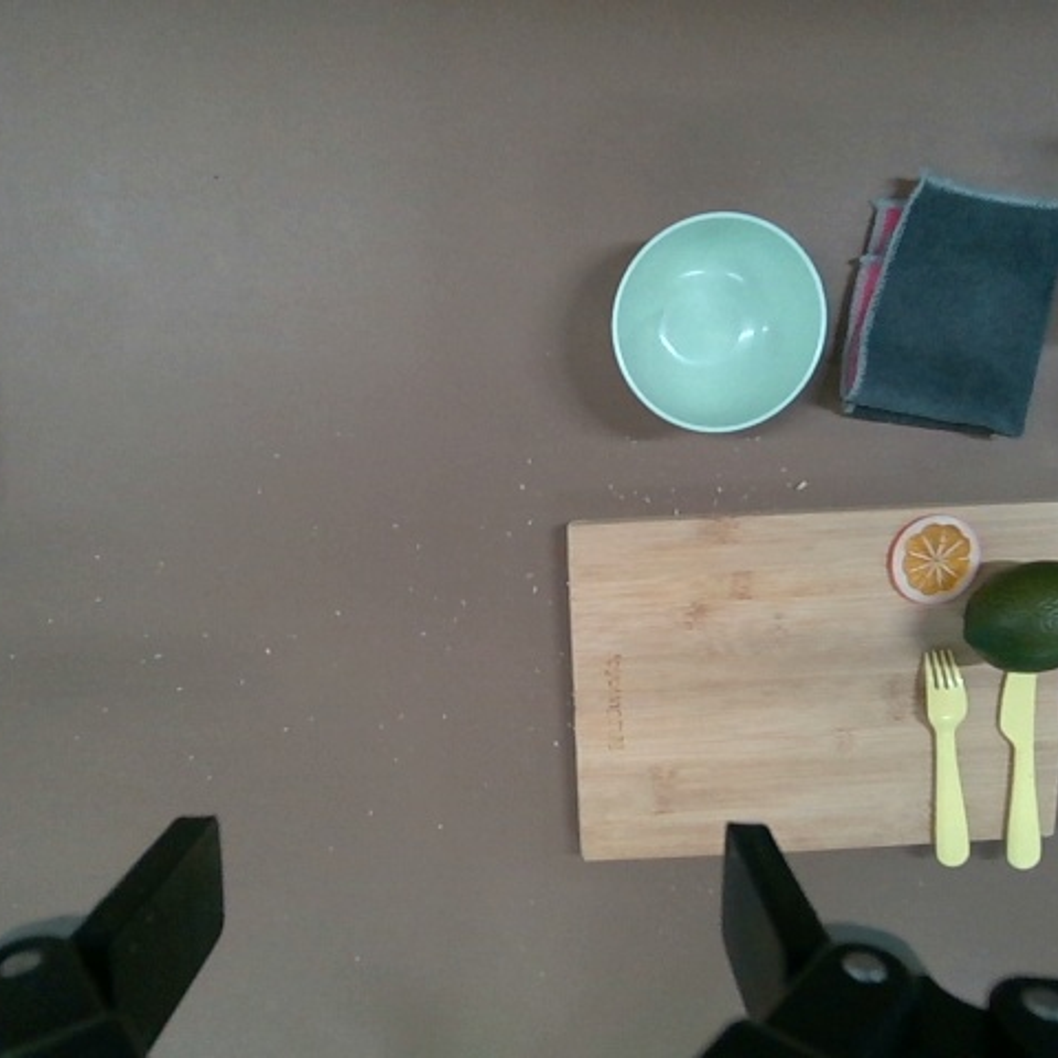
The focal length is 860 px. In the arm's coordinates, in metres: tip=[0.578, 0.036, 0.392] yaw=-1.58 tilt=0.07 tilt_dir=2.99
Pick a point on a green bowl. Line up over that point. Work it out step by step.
Green bowl: at (719, 303)
Where the gripper would land: (519, 514)
Offset right in the image ≈ 0.121 m
Offset up in the image ≈ 0.129 m
Image right, in the arm's axes = (cos(yaw), sin(yaw)) = (cos(-1.58), sin(-1.58)) = (-0.009, -1.000)
Image up, in the arm's axes = (-sin(yaw), cos(yaw)) = (1.000, -0.009)
Move = offset right × image right + offset up × image up = 0.121 × (-0.009, -1.000) + 0.129 × (1.000, -0.009) = (0.128, -0.122) m
Goal = tip + move = (0.578, 0.036) + (0.128, -0.122) = (0.706, -0.086) m
Distance to move = √(0.128² + (-0.122)²) = 0.177 m
Lined up to begin with (within 0.02 m)? 0.177 ≥ 0.02, so no
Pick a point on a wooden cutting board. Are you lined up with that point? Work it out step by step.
Wooden cutting board: at (748, 649)
Where the gripper would land: (519, 514)
Offset right in the image ≈ 0.148 m
Offset up in the image ≈ -0.089 m
Image right, in the arm's axes = (cos(yaw), sin(yaw)) = (cos(-1.58), sin(-1.58)) = (-0.009, -1.000)
Image up, in the arm's axes = (-sin(yaw), cos(yaw)) = (1.000, -0.009)
Move = offset right × image right + offset up × image up = 0.148 × (-0.009, -1.000) + (-0.089) × (1.000, -0.009) = (-0.090, -0.147) m
Goal = tip + move = (0.578, 0.036) + (-0.090, -0.147) = (0.488, -0.111) m
Distance to move = √((-0.090)² + (-0.147)²) = 0.172 m
Lined up (within 0.02 m)? 0.172 ≥ 0.02, so no
